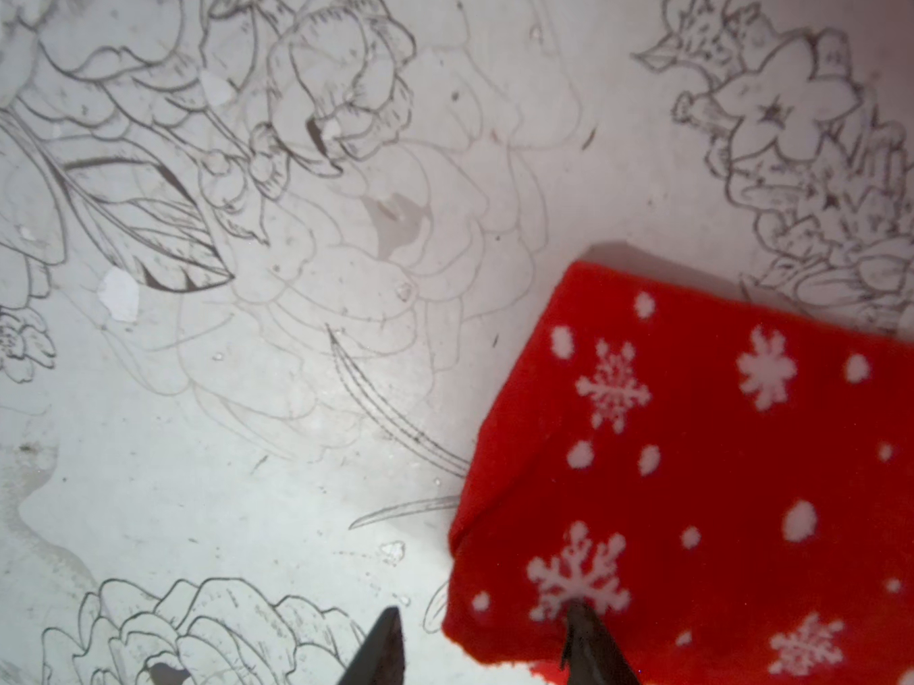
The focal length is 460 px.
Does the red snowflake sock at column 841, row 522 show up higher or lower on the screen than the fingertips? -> higher
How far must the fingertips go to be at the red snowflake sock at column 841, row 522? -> roughly 7.2 centimetres
